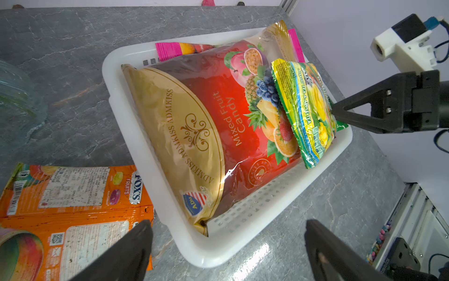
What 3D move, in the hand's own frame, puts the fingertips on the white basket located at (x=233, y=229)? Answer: right by 0.3 inches, down by 3.2 inches, forward by 2.2 inches
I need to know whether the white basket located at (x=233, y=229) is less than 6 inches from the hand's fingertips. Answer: yes
